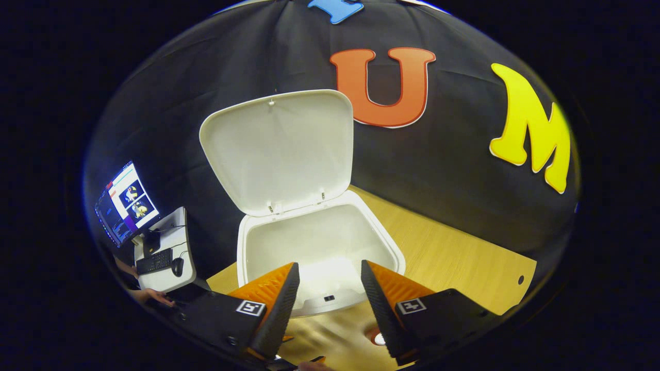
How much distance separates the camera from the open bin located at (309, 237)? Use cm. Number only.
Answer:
31.0
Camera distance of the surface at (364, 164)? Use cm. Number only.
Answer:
59.5
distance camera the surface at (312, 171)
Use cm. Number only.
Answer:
23.4
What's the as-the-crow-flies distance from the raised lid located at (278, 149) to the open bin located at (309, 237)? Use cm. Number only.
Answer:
20.1
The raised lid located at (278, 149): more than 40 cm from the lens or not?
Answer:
No
